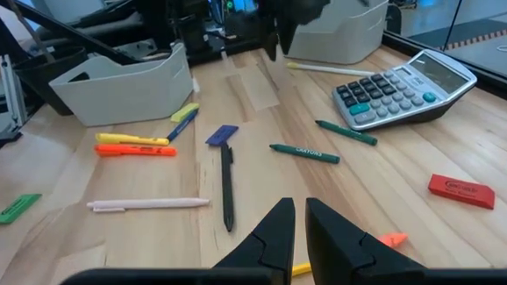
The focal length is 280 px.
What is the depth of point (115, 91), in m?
0.431
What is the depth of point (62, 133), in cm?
48.7
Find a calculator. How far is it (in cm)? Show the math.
Position in the image: (407, 95)
Endpoints: (346, 120), (466, 68)
Apparent span = sqrt((466 - 346)**2 + (120 - 68)**2) = 131 px
Actual span ~ 15.0 cm
Depth = focal length * actual span / apparent span = 280 * 15.0 / 131 = 32.1 cm
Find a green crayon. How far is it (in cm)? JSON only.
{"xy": [306, 153], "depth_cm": 32.2}
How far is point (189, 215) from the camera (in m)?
0.284
